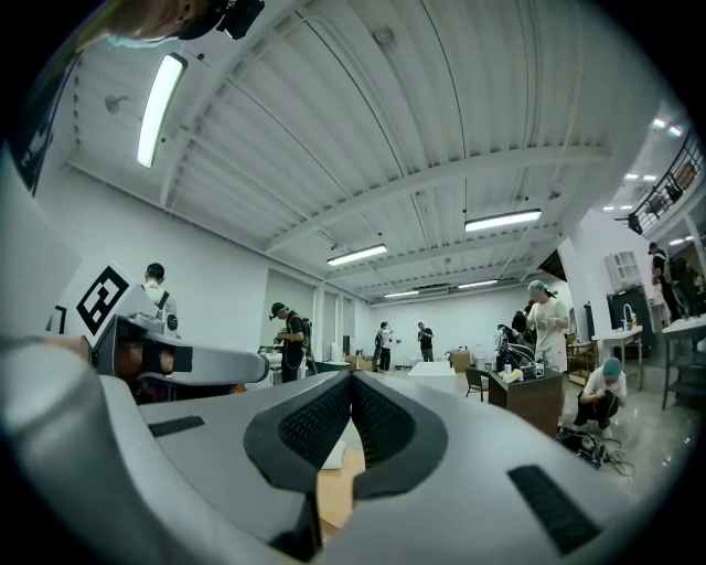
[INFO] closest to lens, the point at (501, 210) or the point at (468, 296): The point at (501, 210)
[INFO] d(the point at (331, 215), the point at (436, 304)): 14.9 feet
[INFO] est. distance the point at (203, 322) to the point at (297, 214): 7.1 feet
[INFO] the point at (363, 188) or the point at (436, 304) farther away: The point at (436, 304)
